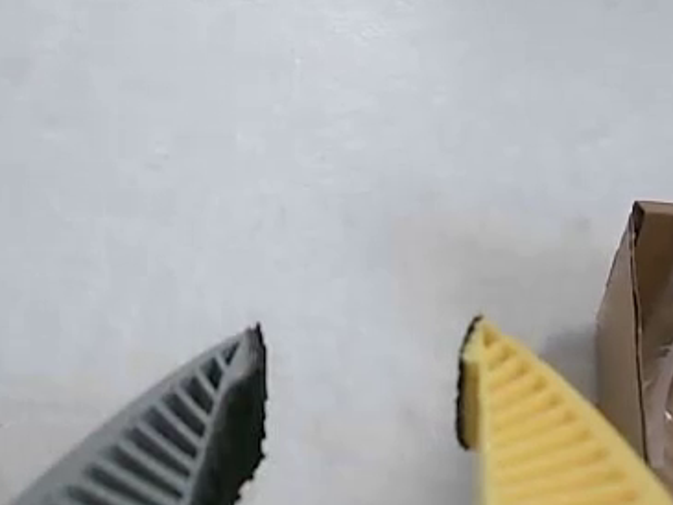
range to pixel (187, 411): 10.8 centimetres
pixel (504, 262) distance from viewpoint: 29.2 centimetres
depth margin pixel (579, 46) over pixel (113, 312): 8.9 centimetres
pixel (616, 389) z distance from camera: 22.8 centimetres
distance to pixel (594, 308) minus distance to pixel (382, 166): -4.4 centimetres
